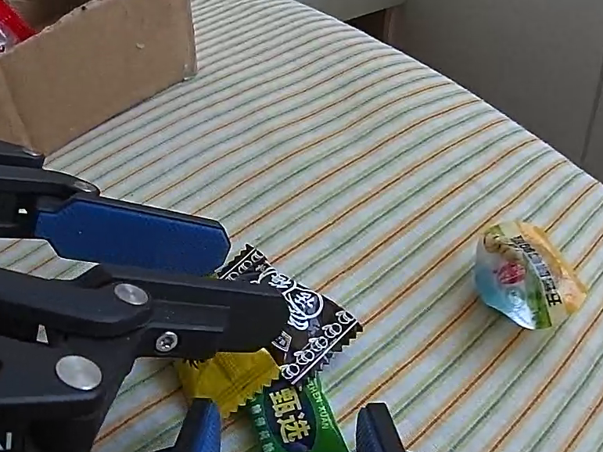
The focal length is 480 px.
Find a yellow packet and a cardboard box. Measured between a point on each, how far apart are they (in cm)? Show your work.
Yellow packet: at (229, 382), depth ≈ 13.2 cm
Cardboard box: at (93, 33), depth ≈ 16.9 cm
Difference across the image ≈ 14.8 cm
Depth difference = 16.9 − 13.2 = 3.7 cm
Straight-line distance = √(difference across the image² + depth difference²) = √(14.8² + 3.7²) = 15.3 cm
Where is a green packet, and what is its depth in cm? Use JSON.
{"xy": [299, 435], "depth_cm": 12.6}
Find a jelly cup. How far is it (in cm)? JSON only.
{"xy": [529, 285], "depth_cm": 13.7}
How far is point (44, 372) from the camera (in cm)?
6.2
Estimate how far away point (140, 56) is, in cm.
19.8
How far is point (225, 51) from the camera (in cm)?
24.8
